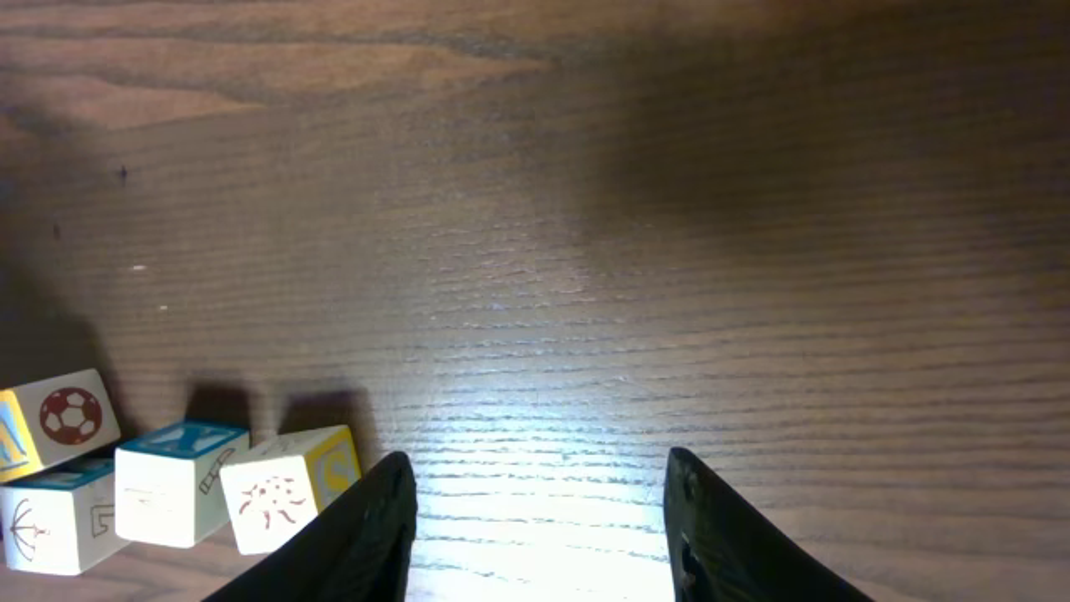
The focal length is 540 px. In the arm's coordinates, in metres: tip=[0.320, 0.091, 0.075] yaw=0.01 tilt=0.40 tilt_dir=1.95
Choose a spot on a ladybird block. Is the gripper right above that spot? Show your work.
Ladybird block: pixel (57, 417)
Where the gripper would land: (570, 388)
Offset right in the image: about -0.181 m
Offset up in the image: about -0.013 m
Image right, in the arm's axes = (cos(yaw), sin(yaw)) = (cos(0.01), sin(0.01)) = (1.000, 0.010)
Image up, in the arm's axes = (-sin(yaw), cos(yaw)) = (-0.010, 1.000)
Move = offset right * image right + offset up * image up = -0.181 * (1.000, 0.010) + (-0.013) * (-0.010, 1.000) = (-0.181, -0.015) m
Target = tip + move = (0.320, 0.091) + (-0.181, -0.015) = (0.139, 0.076) m
Distance to move = sqrt((-0.181)^2 + (-0.015)^2) = 0.182 m
Lined up (within 0.02 m)? 0.182 >= 0.02, so no
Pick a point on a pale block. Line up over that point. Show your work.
Pale block: pixel (169, 490)
Where the gripper would land: (570, 388)
Offset right in the image: about -0.128 m
Offset up in the image: about -0.033 m
Image right, in the arm's axes = (cos(yaw), sin(yaw)) = (cos(0.01), sin(0.01)) = (1.000, 0.010)
Image up, in the arm's axes = (-sin(yaw), cos(yaw)) = (-0.010, 1.000)
Move = offset right * image right + offset up * image up = -0.128 * (1.000, 0.010) + (-0.033) * (-0.010, 1.000) = (-0.128, -0.034) m
Target = tip + move = (0.320, 0.091) + (-0.128, -0.034) = (0.192, 0.057) m
Distance to move = sqrt((-0.128)^2 + (-0.034)^2) = 0.132 m
Lined up to begin with (within 0.02 m)? 0.132 >= 0.02, so no
